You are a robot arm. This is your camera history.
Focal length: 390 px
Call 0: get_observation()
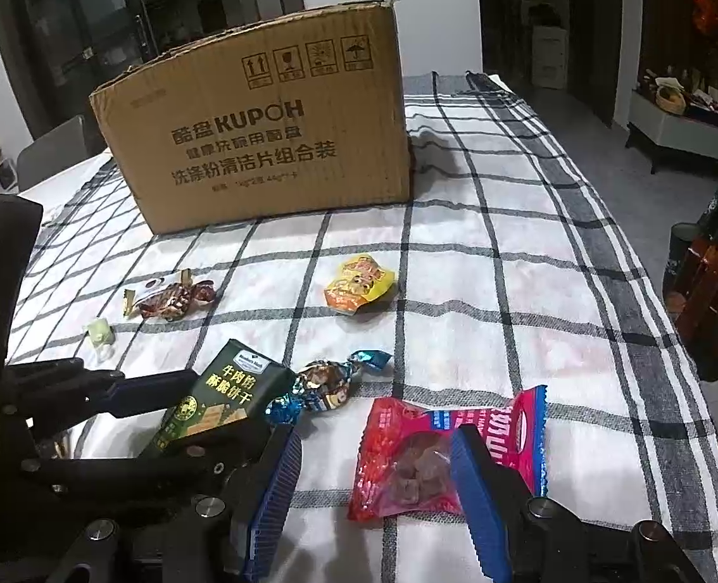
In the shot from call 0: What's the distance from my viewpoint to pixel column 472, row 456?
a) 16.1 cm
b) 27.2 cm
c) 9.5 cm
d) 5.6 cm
c) 9.5 cm
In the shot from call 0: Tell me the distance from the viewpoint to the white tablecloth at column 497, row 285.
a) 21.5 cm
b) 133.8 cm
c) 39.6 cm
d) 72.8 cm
a) 21.5 cm
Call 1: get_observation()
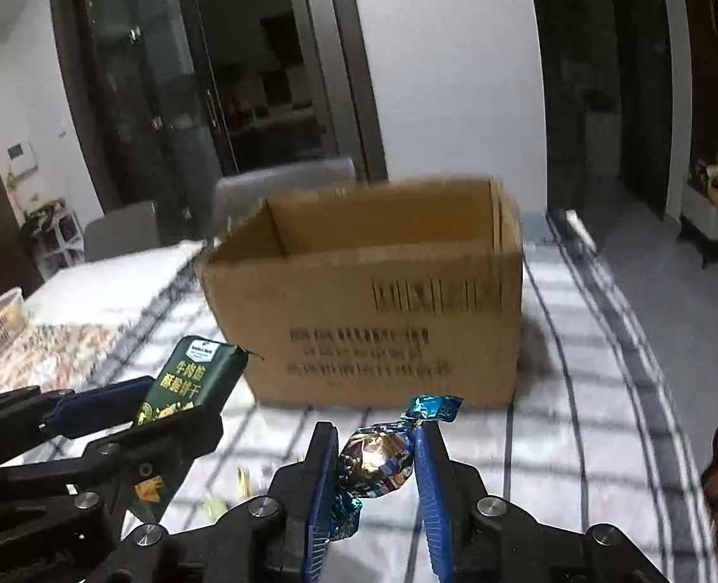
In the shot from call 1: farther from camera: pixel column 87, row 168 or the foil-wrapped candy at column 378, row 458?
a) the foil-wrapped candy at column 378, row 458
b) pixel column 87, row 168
b) pixel column 87, row 168
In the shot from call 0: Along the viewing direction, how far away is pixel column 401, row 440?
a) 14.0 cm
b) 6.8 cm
a) 14.0 cm
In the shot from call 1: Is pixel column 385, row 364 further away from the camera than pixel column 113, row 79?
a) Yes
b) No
b) No
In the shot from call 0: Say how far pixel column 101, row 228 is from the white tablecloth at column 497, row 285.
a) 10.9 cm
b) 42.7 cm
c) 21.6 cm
b) 42.7 cm
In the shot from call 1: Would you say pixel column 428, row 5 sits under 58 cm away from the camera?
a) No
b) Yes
a) No
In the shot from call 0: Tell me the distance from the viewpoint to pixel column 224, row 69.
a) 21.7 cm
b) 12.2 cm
a) 21.7 cm
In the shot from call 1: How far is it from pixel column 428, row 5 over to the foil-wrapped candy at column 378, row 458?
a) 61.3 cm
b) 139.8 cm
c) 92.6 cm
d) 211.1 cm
b) 139.8 cm
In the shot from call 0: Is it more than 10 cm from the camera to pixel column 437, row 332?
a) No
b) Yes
b) Yes
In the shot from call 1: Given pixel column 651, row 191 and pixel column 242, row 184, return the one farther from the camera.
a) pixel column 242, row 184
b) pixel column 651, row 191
b) pixel column 651, row 191
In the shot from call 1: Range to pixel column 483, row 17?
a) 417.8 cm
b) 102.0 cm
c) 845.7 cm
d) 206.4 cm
b) 102.0 cm
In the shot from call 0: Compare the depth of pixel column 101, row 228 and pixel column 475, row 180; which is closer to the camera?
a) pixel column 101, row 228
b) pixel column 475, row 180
b) pixel column 475, row 180
